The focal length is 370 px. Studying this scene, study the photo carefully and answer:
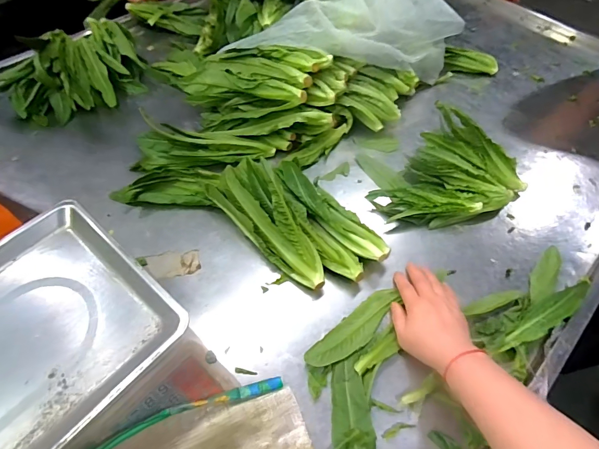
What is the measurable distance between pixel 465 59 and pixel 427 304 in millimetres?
624

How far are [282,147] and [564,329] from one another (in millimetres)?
506

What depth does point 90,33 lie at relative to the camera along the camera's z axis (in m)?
0.78

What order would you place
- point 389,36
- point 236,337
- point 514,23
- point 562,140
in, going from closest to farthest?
1. point 236,337
2. point 389,36
3. point 562,140
4. point 514,23

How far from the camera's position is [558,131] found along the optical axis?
29.10 inches

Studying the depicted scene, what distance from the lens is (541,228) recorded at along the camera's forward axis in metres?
0.61

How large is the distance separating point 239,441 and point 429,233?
408 mm

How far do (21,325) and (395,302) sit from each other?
0.46 meters

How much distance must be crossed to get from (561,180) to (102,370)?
775 millimetres

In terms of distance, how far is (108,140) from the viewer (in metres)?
0.71

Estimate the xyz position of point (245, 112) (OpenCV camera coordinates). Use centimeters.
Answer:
(-9.7, -20.0, 65.5)

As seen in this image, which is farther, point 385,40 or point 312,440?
point 385,40

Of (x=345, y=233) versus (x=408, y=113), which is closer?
(x=345, y=233)

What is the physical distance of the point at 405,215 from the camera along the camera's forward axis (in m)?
0.60

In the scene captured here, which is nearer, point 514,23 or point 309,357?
point 309,357

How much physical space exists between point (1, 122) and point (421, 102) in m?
0.83

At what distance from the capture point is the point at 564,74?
84.1 centimetres

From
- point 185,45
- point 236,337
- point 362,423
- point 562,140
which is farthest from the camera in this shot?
point 185,45

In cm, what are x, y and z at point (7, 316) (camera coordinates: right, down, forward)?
(-33.0, 10.4, 41.6)

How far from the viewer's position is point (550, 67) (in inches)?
33.37

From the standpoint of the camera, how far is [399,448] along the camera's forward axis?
1.405ft

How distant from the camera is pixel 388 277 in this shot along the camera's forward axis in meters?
0.56

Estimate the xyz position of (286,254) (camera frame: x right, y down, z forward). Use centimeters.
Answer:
(-1.8, 4.3, 52.9)
